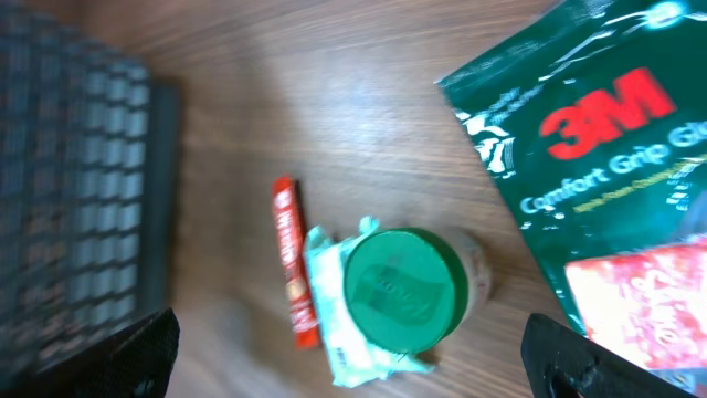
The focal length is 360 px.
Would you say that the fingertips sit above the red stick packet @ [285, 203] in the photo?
no
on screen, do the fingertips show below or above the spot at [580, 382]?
above
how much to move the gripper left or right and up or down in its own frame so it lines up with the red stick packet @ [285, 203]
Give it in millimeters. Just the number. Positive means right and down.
(-62, 73)
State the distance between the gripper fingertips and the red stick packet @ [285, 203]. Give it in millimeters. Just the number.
249
